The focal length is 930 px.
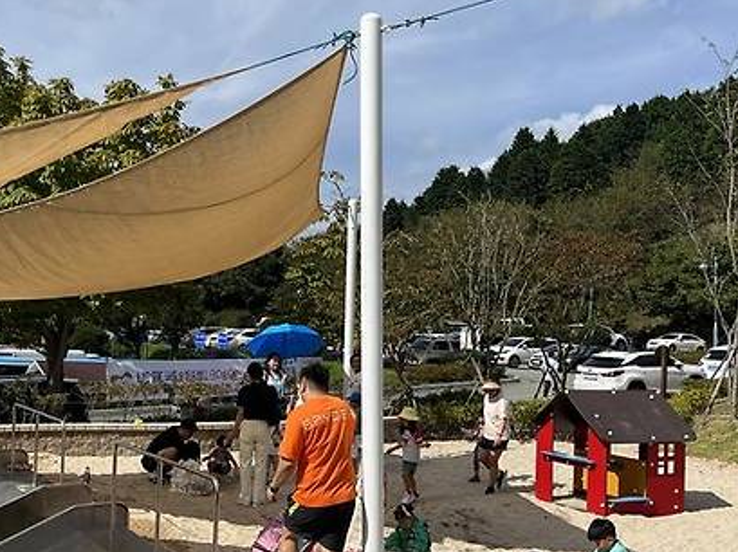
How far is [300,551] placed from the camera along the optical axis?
5884mm

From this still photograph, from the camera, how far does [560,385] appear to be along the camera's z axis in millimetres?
18653

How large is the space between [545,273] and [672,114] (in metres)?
46.7

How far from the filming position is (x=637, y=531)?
9.10 metres

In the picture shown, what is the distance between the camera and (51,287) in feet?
27.1

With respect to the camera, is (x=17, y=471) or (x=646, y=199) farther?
(x=646, y=199)

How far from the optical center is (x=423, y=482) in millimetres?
11160

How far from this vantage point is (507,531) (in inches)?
348

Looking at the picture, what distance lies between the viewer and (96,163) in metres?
14.6

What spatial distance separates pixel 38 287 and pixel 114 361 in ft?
37.5

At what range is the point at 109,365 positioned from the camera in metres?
19.0

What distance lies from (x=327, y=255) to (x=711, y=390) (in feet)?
35.2

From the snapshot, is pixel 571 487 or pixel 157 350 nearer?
pixel 571 487

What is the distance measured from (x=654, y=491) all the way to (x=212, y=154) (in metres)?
6.41

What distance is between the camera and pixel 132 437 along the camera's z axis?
12.4m

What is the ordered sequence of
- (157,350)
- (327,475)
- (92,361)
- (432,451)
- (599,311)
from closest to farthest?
(327,475) < (432,451) < (92,361) < (599,311) < (157,350)

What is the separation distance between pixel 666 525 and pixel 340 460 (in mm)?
5293

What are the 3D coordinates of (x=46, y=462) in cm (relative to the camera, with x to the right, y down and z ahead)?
(-405, 234, 1155)

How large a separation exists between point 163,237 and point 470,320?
48.4ft

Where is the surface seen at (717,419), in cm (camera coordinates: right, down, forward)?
(571, 236, 1531)

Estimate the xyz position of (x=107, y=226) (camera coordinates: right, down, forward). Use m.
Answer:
(-1.83, -0.35, 6.50)

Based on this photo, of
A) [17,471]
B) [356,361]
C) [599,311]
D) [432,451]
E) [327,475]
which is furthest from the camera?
[599,311]

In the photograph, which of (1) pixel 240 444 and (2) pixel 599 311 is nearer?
(1) pixel 240 444
